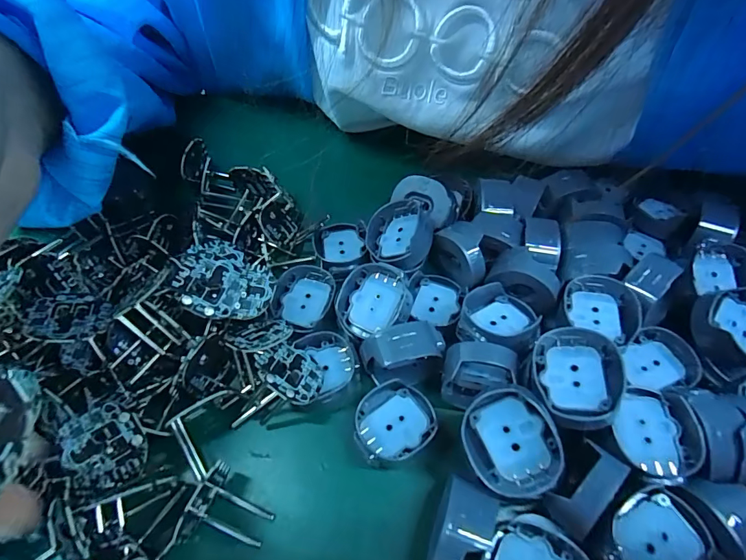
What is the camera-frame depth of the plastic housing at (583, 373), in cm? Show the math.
Opposite edges: (578, 327), (578, 430)
Physical span parallel to the image plane ~ 3.2 cm
Apparent span = 430 - 327 = 103 px
Focal length ~ 420 px
Distance from the camera = focal length * physical span / apparent span = 420 * 3.2 / 103 = 13.0 cm
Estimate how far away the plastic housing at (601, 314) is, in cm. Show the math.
Opposite edges: (563, 290), (642, 323)
Physical span parallel to the image plane ~ 3.1 cm
Apparent span = sqrt((642 - 563)**2 + (323 - 290)**2) = 86 px
Distance from the camera = focal length * physical span / apparent span = 420 * 3.1 / 86 = 15.1 cm
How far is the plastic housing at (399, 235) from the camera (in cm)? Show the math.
Opposite edges: (406, 199), (406, 272)
Physical span parallel to the image plane ~ 3.1 cm
Apparent span = 272 - 199 = 73 px
Distance from the camera = focal length * physical span / apparent span = 420 * 3.1 / 73 = 17.8 cm
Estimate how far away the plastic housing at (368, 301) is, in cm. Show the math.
Opposite edges: (335, 301), (412, 301)
Physical span parallel to the image plane ~ 3.0 cm
Apparent span = 412 - 335 = 77 px
Distance from the camera = focal length * physical span / apparent span = 420 * 3.0 / 77 = 16.4 cm
